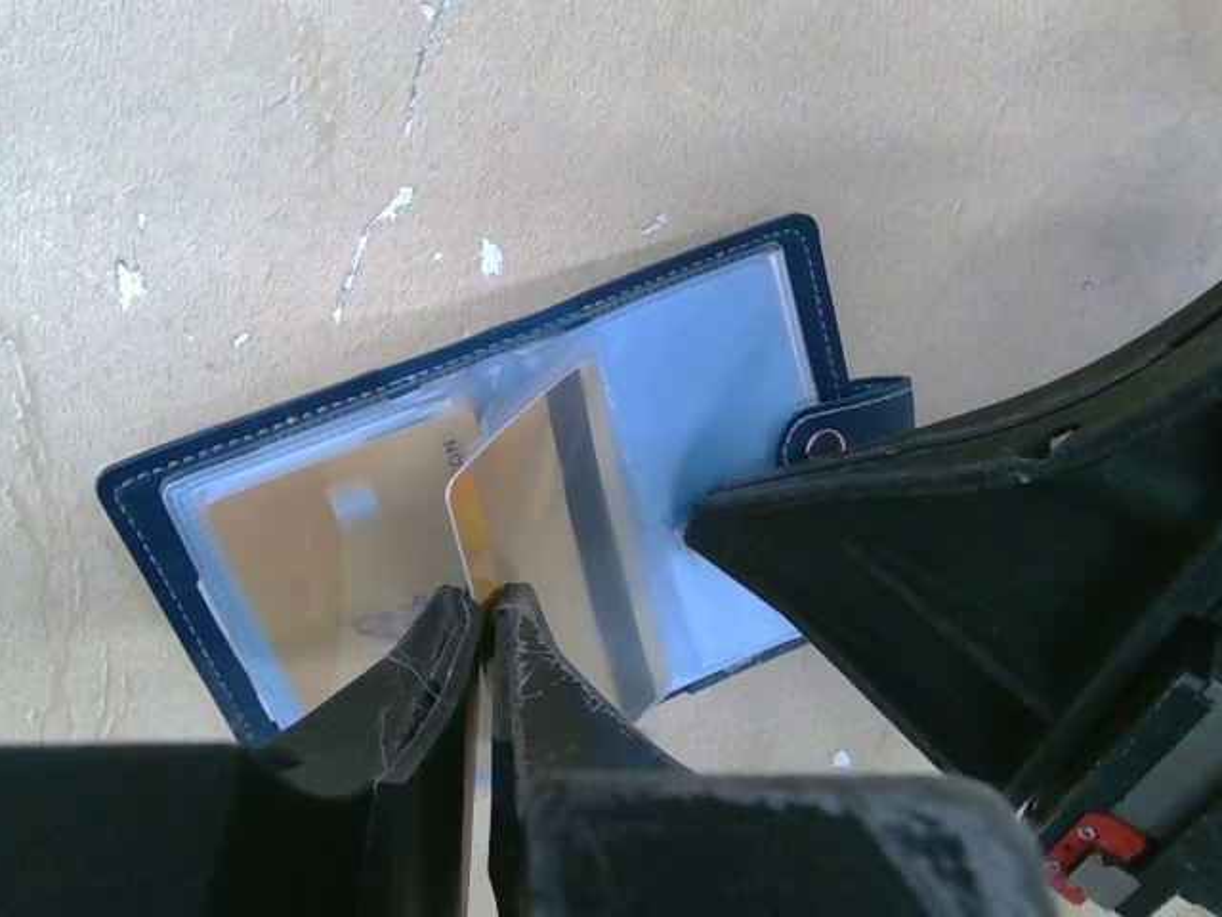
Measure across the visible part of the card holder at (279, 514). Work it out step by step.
Actual span ≈ 17.2 cm
Edges: (191, 657), (909, 392)
Apparent span = √((909 − 191)² + (657 − 392)²) = 765 px
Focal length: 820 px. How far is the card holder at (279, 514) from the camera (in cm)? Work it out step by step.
Distance from the camera = focal length × actual span / apparent span = 820 × 17.2 / 765 = 18.4 cm
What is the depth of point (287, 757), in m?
0.071
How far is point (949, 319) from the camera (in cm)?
19.9
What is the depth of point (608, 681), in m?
0.178
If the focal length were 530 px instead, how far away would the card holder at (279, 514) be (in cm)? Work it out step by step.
Distance from the camera = focal length × actual span / apparent span = 530 × 17.2 / 765 = 11.9 cm
